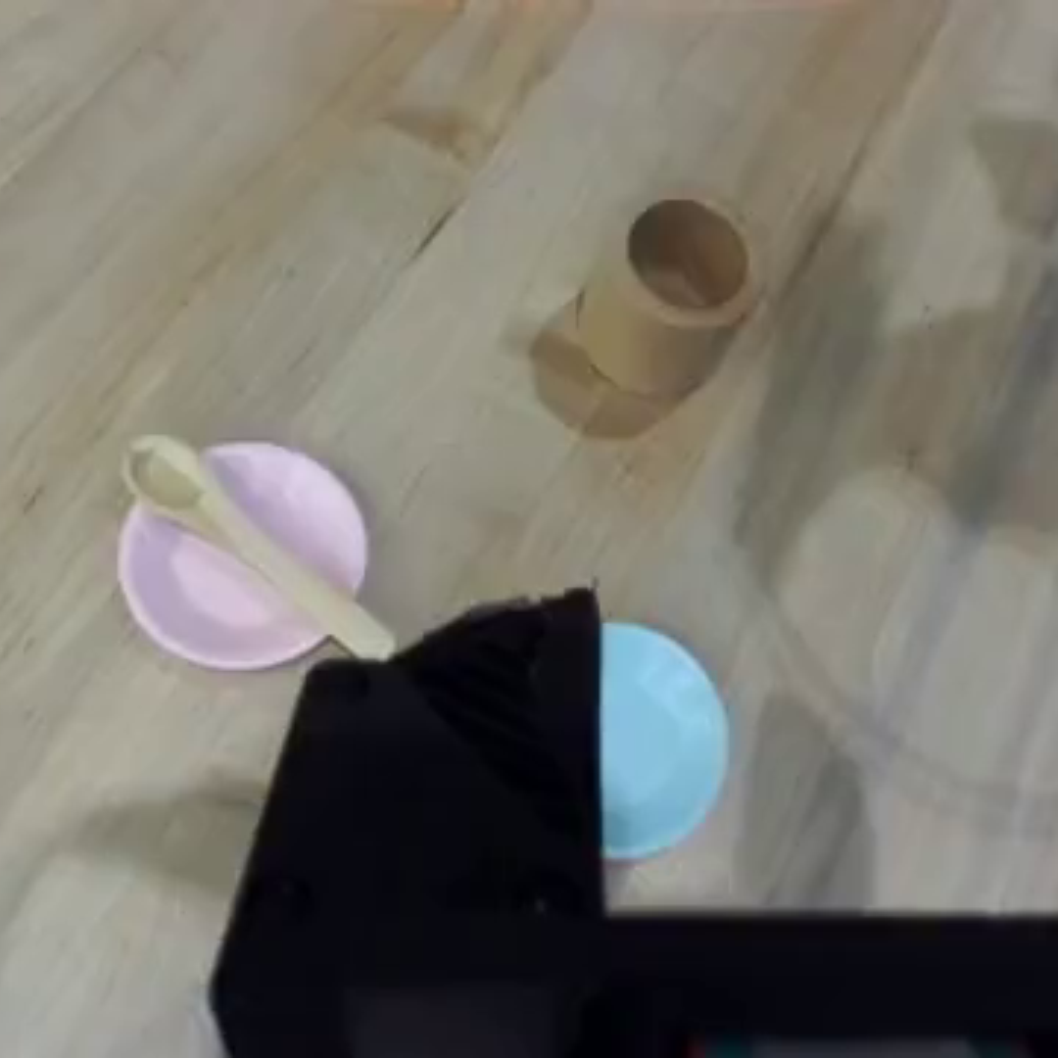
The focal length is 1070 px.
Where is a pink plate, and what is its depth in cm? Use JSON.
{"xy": [210, 612], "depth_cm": 35.3}
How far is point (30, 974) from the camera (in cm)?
31.5
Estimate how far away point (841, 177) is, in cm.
46.6
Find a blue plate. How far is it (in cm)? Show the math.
Pixel: (659, 703)
Endpoints: (664, 636), (664, 847)
Apparent size = 847 - 636 = 211 px
True size ≈ 7.1 cm
Depth = focal length × true size / apparent size = 1070 × 7.1 / 211 = 36.0 cm
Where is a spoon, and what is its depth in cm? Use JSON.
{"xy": [171, 480], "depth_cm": 35.3}
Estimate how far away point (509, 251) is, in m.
0.42
